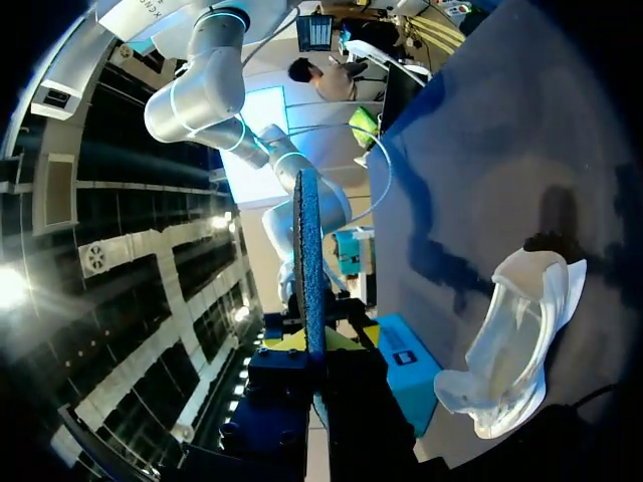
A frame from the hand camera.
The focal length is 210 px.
Along the viewing axis, pixel (x=463, y=366) lies beyond pixel (x=487, y=172) by 0.07 m.
Between pixel (x=224, y=397) and pixel (x=455, y=236), the greater distance from the camera belongs to pixel (x=224, y=397).
Taking depth into account, pixel (x=455, y=236) and pixel (x=224, y=397) are 6.13 m apart.
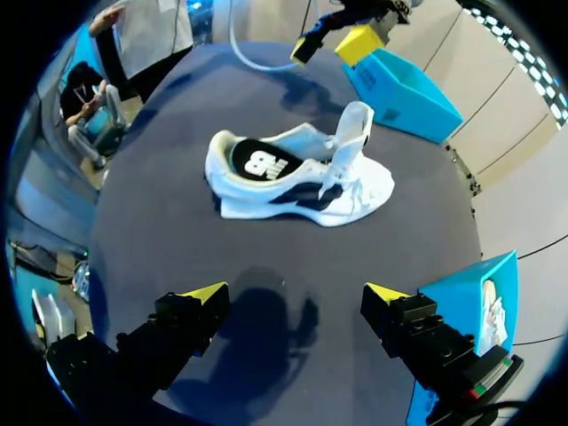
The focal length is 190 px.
Along the viewing axis, pixel (x=241, y=100) lies beyond the shoe at (x=297, y=177) by 0.17 m.
Between pixel (x=225, y=235) and pixel (x=414, y=79), the greater distance from the camera belongs to pixel (x=414, y=79).
Taking depth into account, the shoe at (x=297, y=177) and pixel (x=232, y=257) are 0.15 m apart.
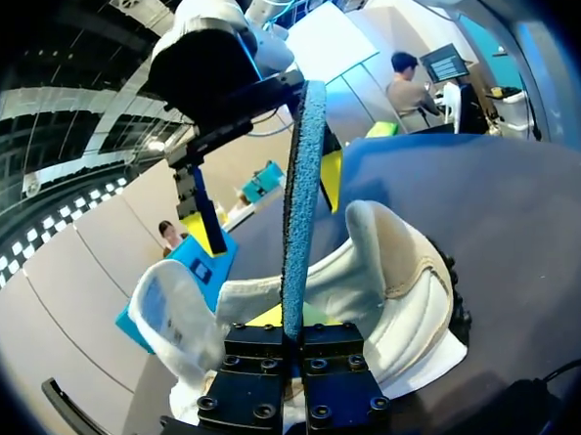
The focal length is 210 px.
Along the viewing axis, pixel (x=393, y=87) lies beyond the insole at (x=302, y=200) by 1.24 m.
Between pixel (x=430, y=197) and the shoe at (x=395, y=279), the greater distance from the camera belongs to pixel (x=430, y=197).
Taking depth into account, pixel (x=130, y=289) and the shoe at (x=395, y=279) are 2.21 m apart.
